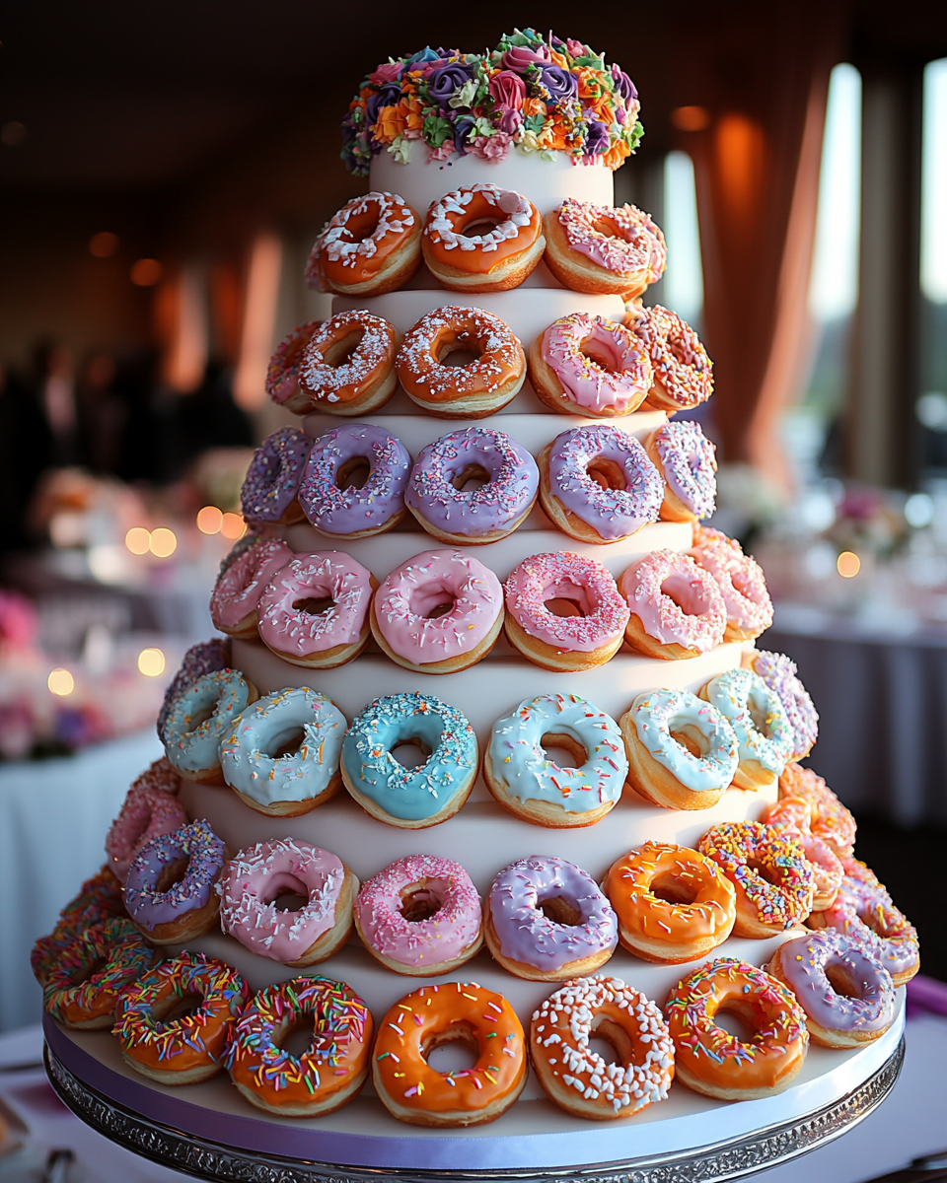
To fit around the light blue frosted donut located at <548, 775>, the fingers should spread 0.083 m.
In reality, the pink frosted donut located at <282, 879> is 0.081 m wide.
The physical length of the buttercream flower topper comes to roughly 0.188 m.
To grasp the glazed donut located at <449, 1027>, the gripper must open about 0.087 m.
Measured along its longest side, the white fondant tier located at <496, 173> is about 0.159 m.
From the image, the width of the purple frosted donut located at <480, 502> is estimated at 0.083 m.
